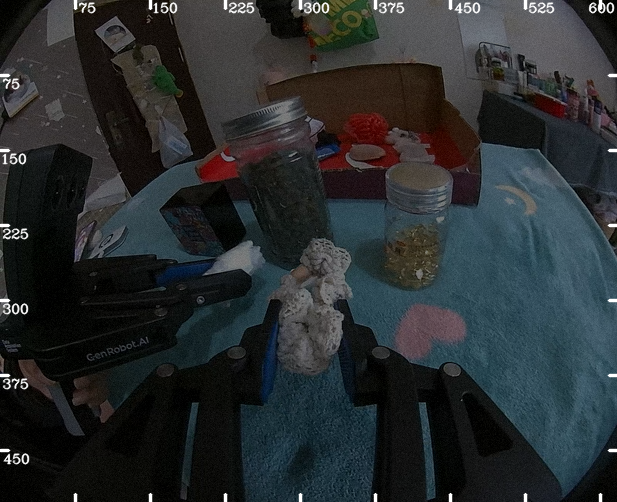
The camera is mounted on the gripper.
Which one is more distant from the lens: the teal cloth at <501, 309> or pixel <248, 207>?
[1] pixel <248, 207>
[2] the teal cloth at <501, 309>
[1] pixel <248, 207>
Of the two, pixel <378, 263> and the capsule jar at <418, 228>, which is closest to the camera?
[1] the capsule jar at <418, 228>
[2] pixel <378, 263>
[1] the capsule jar at <418, 228>
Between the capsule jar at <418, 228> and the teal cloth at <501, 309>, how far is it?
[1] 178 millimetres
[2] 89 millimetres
[2] 89 millimetres
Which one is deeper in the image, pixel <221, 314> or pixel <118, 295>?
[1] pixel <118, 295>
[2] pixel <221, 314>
[2] pixel <221, 314>
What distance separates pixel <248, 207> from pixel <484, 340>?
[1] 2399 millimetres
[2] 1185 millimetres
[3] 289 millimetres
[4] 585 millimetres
[3] 289 millimetres
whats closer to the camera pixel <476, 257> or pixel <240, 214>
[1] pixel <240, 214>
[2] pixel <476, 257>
[2] pixel <476, 257>
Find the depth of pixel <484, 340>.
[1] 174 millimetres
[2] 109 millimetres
[2] 109 millimetres
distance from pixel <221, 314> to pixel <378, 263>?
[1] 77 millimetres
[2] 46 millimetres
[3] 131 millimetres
[3] 131 millimetres
